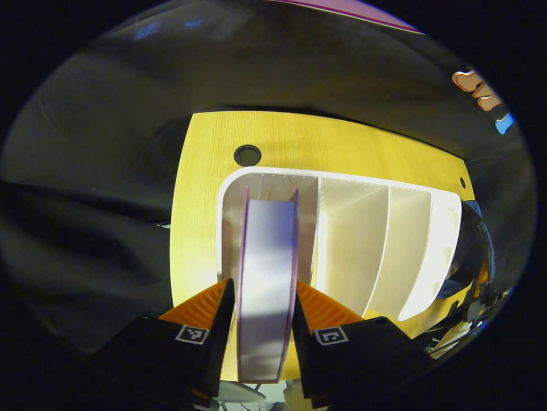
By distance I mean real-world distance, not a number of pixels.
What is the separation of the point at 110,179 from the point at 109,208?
126 millimetres

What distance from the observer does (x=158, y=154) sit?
0.342 meters

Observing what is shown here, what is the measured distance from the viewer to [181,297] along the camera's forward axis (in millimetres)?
256

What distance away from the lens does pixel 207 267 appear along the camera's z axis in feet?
0.908

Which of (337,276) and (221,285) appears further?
(337,276)

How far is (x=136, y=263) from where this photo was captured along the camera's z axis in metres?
0.456

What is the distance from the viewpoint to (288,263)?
10.9 centimetres

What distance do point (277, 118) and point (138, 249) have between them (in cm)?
59.8

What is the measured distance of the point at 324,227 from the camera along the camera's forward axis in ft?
1.065

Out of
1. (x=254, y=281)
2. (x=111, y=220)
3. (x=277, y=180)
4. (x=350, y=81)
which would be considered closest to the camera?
(x=254, y=281)

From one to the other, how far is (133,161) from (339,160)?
0.445 meters

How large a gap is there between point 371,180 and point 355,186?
0.018 m

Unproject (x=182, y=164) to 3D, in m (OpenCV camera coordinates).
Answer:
(-0.168, -0.089, 0.303)

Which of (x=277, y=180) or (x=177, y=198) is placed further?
(x=177, y=198)

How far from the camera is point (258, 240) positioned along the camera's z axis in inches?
4.44

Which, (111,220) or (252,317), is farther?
(111,220)

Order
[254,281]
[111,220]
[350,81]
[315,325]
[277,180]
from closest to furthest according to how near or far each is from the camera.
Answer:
[315,325] < [254,281] < [277,180] < [350,81] < [111,220]

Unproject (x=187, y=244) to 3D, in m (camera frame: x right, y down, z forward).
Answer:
(-0.145, 0.074, 0.280)

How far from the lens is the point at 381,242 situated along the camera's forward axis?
17.3 cm

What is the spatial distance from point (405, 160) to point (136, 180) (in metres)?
0.728

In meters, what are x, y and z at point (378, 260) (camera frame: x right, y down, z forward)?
(0.118, 0.069, 0.173)

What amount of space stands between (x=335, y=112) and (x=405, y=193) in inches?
10.18

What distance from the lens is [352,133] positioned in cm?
37.9
